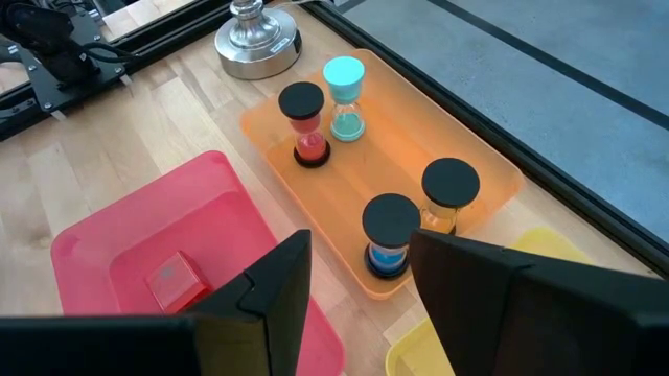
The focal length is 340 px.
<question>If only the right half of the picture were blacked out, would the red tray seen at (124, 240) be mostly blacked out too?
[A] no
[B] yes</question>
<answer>[A]</answer>
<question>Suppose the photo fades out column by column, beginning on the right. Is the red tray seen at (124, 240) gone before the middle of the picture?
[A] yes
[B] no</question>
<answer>[B]</answer>
